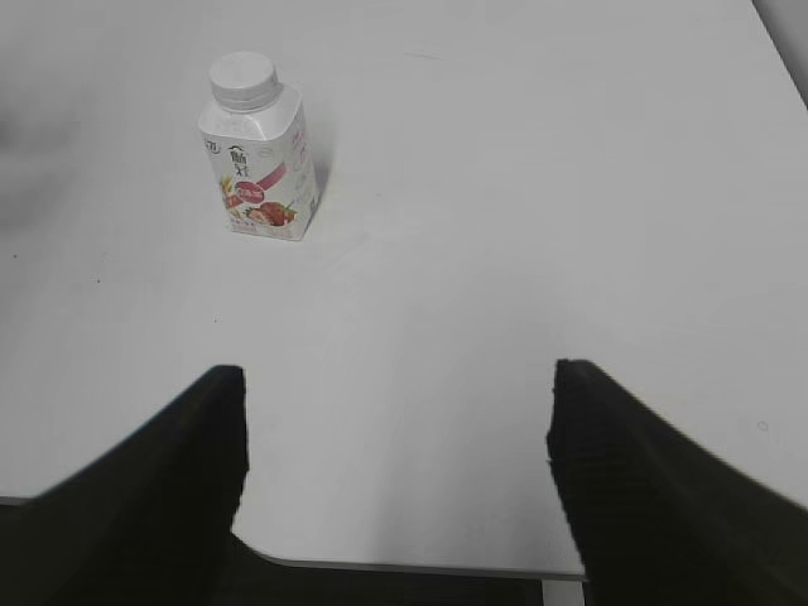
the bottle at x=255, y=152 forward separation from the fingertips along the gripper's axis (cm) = 28
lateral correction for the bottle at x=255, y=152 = left
